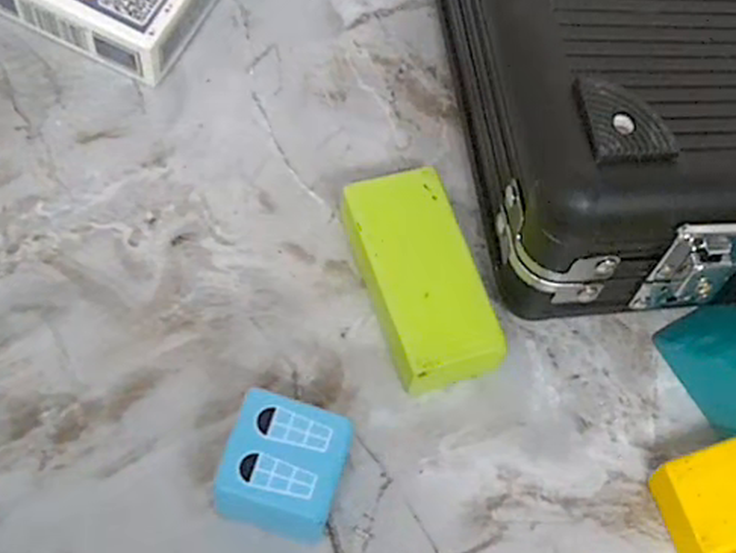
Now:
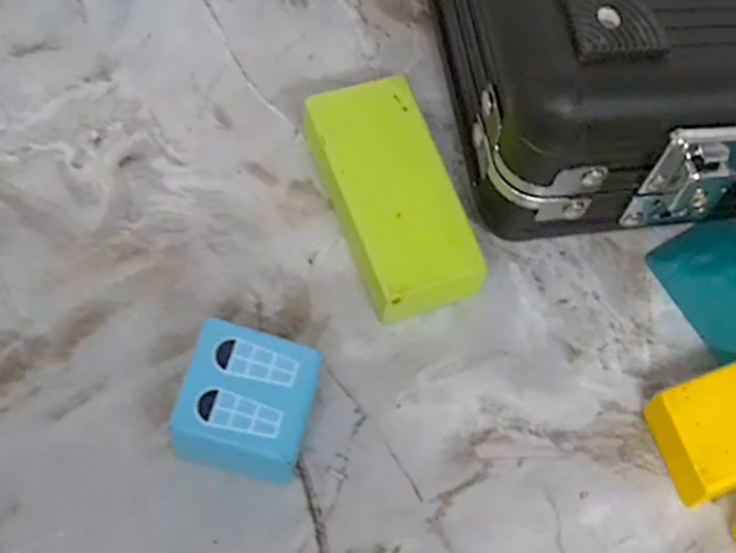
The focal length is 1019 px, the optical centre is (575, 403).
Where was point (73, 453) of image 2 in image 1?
[122, 509]
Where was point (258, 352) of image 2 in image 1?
[295, 419]
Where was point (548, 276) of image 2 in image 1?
[562, 353]
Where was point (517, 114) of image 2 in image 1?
[538, 208]
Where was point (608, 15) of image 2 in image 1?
[622, 122]
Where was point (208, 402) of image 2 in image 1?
[248, 464]
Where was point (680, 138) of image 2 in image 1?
[687, 233]
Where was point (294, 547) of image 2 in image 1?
out of view
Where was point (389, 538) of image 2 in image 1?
out of view
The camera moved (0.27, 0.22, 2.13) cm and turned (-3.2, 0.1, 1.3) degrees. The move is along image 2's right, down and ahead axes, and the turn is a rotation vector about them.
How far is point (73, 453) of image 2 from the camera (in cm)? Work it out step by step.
In image 1: (122, 509)
Lens distortion: small, but non-square pixels can throw off triangulation
Depth: about 24.3 cm
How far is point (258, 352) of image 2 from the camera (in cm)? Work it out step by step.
In image 1: (295, 419)
Lens distortion: small
Corrected for the turn = (295, 419) rotated by (3.2, -0.1, -1.3) degrees = (293, 368)
Parallax in x = 293 - 258 = 35 px
Pixels from centre = 293 - 575 = -282 px
Depth = (focal length * move right - pixels from centre * move ahead) / parallax = (1019 * 0.27 - (-282) * 2.13) / 35 = (275.13 - (-600.66)) / 35 = 875.79 / 35 = 25.0 cm
